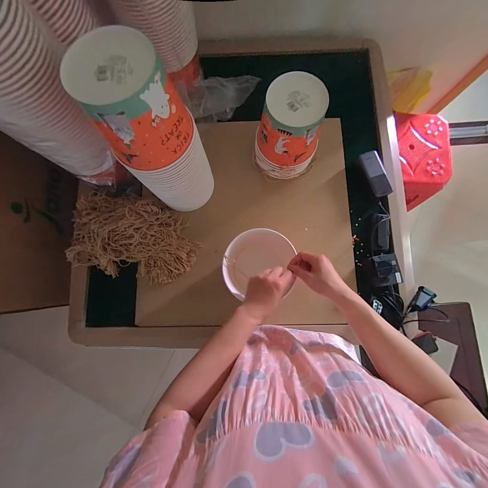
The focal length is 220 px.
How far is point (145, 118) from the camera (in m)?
0.399
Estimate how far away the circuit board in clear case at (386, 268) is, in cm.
57.9
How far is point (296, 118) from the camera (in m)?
0.482
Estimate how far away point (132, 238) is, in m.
0.550
